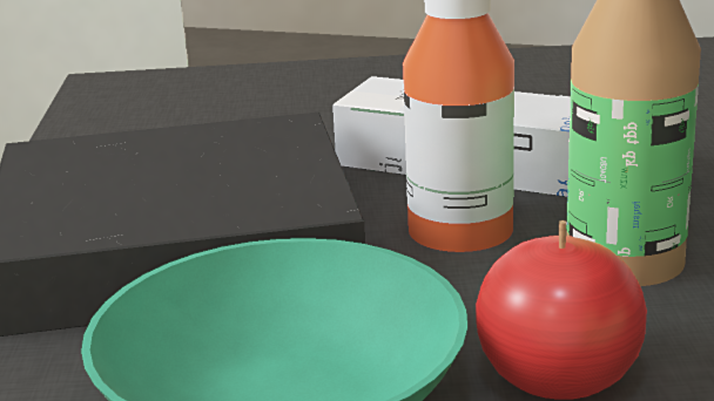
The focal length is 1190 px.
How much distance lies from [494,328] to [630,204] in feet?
0.372

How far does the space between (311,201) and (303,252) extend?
0.045 metres

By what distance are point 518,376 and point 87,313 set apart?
19.5cm

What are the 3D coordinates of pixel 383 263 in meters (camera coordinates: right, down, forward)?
(0.011, 0.026, 0.485)

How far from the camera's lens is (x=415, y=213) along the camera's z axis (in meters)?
0.571

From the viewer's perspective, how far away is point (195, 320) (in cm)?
48.2

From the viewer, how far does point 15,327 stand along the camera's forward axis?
1.673 feet

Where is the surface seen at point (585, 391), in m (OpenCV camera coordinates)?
(0.083, 0.069, 0.429)

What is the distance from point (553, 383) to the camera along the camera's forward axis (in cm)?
42.4

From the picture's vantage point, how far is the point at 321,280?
1.624 feet

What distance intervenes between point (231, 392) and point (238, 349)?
29mm

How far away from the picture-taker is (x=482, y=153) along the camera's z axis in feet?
1.788

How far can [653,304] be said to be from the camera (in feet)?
1.672

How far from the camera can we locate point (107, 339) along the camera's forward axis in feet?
1.458

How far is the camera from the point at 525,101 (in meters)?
0.643

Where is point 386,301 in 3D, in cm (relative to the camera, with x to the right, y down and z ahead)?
(1.2, 4.1, 48.0)
